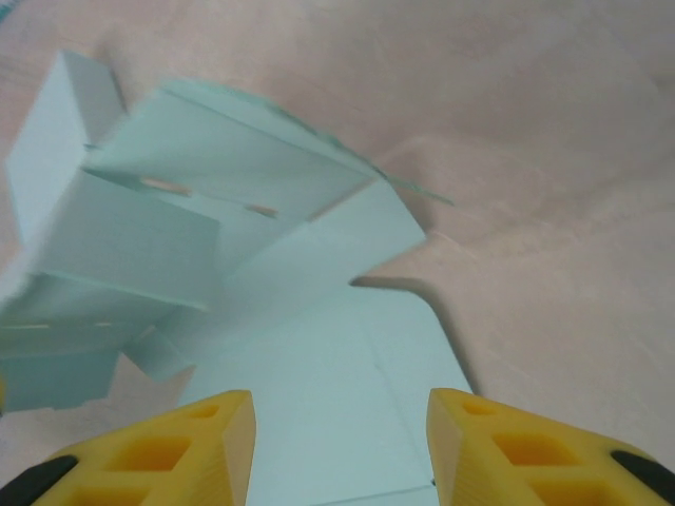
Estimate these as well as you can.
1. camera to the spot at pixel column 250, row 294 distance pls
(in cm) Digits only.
25.1
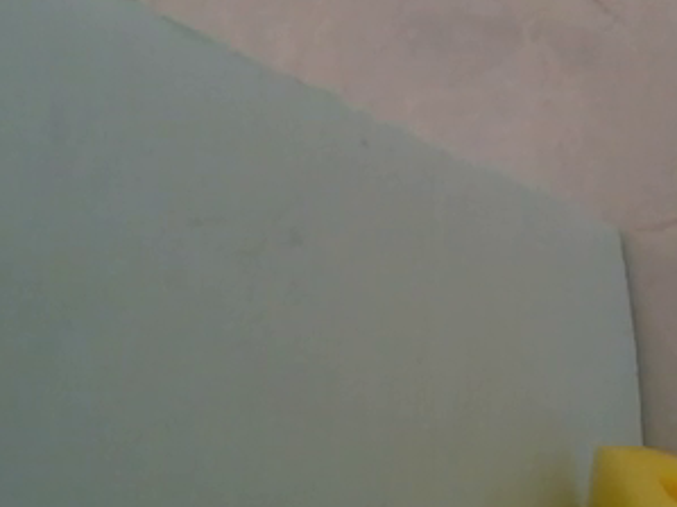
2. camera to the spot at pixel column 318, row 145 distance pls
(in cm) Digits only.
7.3
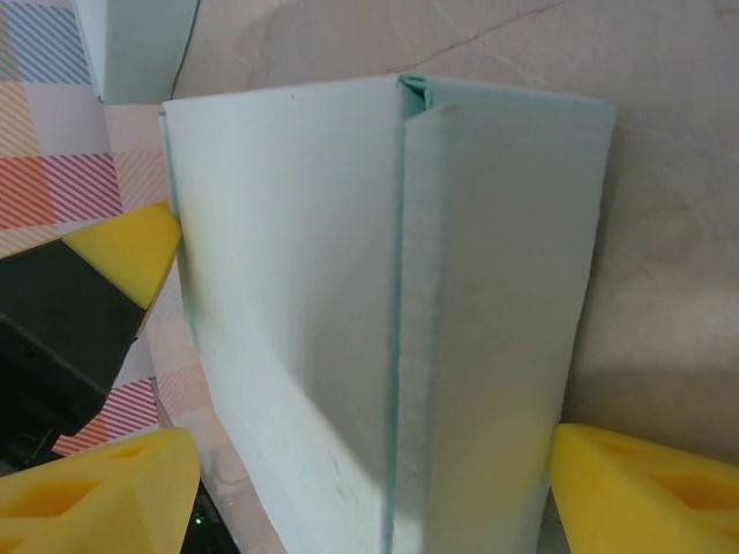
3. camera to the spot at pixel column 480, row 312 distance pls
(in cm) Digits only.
6.9
